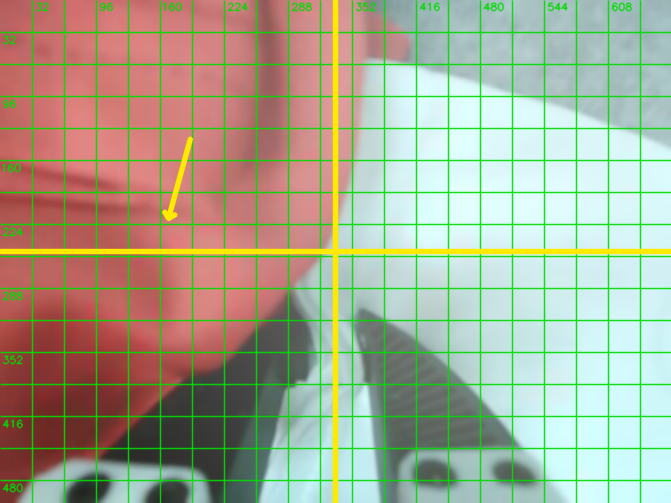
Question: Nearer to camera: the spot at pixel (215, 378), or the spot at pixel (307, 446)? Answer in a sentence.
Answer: The spot at pixel (215, 378) and the spot at pixel (307, 446) differ in depth, and the closer of them is the spot at pixel (215, 378).

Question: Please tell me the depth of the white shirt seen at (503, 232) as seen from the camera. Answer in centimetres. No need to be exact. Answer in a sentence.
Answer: The z-distance from the camera to the white shirt seen at (503, 232) is 12cm.

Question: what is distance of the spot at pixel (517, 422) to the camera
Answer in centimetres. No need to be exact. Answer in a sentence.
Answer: The camera's distance to the spot at pixel (517, 422) comes out to 13cm.

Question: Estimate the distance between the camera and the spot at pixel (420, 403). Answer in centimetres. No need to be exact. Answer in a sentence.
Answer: The camera is separated from the spot at pixel (420, 403) by 9cm.

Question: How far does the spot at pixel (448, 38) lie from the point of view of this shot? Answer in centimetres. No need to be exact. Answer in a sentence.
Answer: Measured from the camera, the spot at pixel (448, 38) is 10cm away.

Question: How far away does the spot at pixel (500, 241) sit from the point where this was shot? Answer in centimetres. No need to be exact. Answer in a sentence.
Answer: In this image, the depth of the spot at pixel (500, 241) is roughly 12cm.

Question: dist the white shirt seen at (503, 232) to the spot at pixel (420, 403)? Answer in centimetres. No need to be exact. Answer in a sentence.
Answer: Going straight from the white shirt seen at (503, 232) to the spot at pixel (420, 403) covers 5cm.

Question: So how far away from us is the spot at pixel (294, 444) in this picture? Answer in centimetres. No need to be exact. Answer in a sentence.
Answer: The estimated depth of the spot at pixel (294, 444) from the camera is 13cm.

